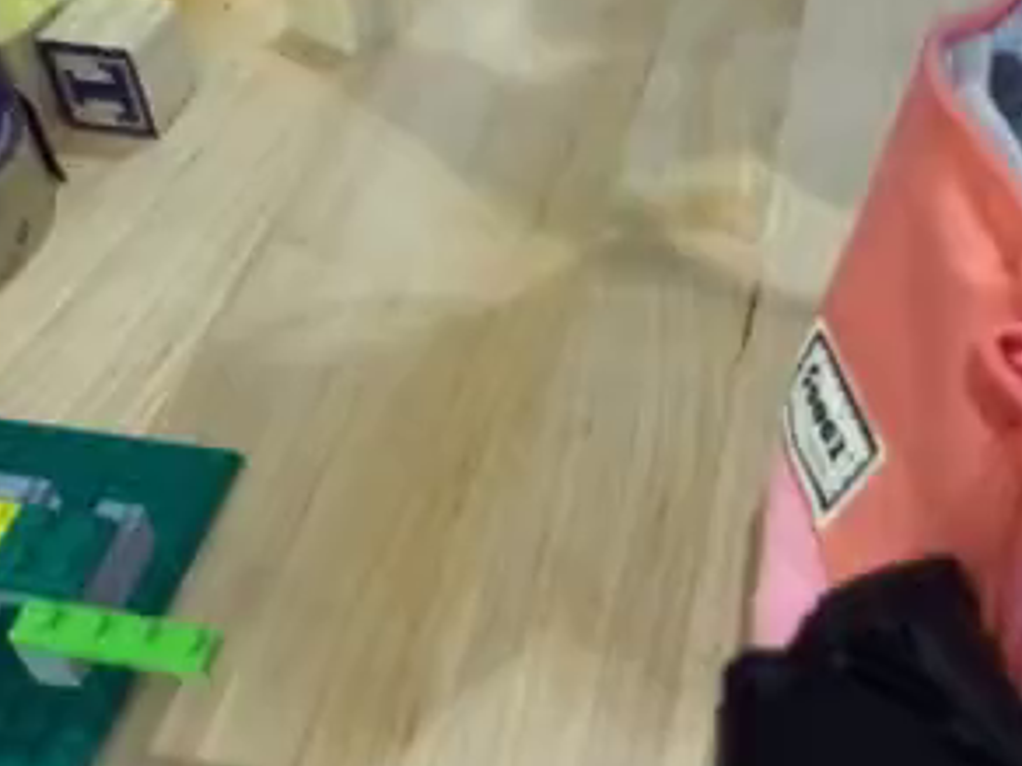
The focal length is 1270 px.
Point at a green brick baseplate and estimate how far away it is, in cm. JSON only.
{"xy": [106, 634], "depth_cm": 20.3}
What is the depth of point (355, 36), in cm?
40.9
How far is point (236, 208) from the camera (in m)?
0.361
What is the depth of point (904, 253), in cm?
20.4
